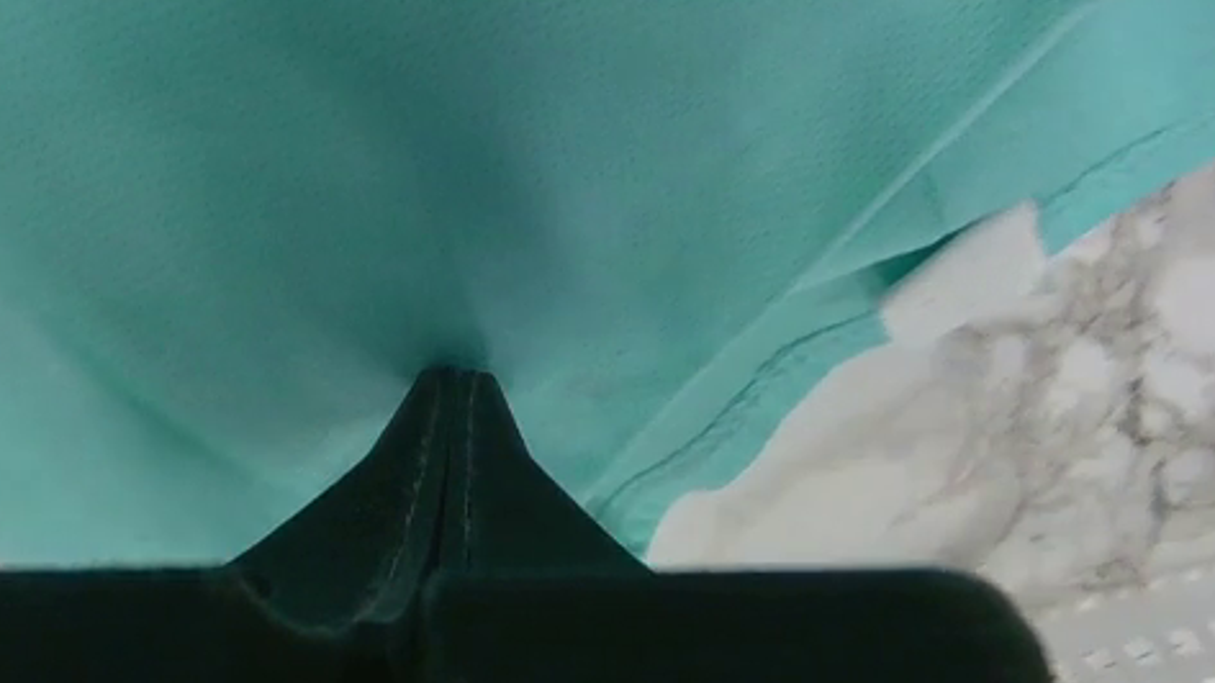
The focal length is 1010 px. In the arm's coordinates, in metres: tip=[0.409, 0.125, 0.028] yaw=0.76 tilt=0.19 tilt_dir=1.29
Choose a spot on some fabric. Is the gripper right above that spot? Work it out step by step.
Fabric: pixel (211, 37)
Spot straight below the gripper: (454, 368)
Offset right in the picture: about -0.025 m
Offset up in the picture: about 0.059 m
Picture right, in the arm's axes = (cos(yaw), sin(yaw)) = (cos(0.76), sin(0.76)) = (0.725, 0.689)
Picture up, in the arm's axes = (-sin(yaw), cos(yaw)) = (-0.689, 0.725)
Move = offset right * picture right + offset up * picture up = -0.025 * (0.725, 0.689) + 0.059 * (-0.689, 0.725) = (-0.059, 0.026) m
Goal = tip + move = (0.409, 0.125) + (-0.059, 0.026) = (0.350, 0.151) m
Distance to move = sqrt((-0.059)^2 + 0.026^2) = 0.064 m
Lined up (within 0.02 m)? 0.064 >= 0.02, so no
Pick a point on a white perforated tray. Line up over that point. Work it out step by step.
White perforated tray: pixel (1188, 676)
Spot straight below the gripper: (454, 368)
Offset right in the picture: about 0.211 m
Offset up in the picture: about -0.177 m
Picture right, in the arm's axes = (cos(yaw), sin(yaw)) = (cos(0.76), sin(0.76)) = (0.725, 0.689)
Picture up, in the arm's axes = (-sin(yaw), cos(yaw)) = (-0.689, 0.725)
Move = offset right * picture right + offset up * picture up = 0.211 * (0.725, 0.689) + (-0.177) * (-0.689, 0.725) = (0.275, 0.017) m
Goal = tip + move = (0.409, 0.125) + (0.275, 0.017) = (0.684, 0.142) m
Distance to move = sqrt(0.275^2 + 0.017^2) = 0.276 m
Lined up before moving (within 0.02 m)? 0.276 >= 0.02, so no
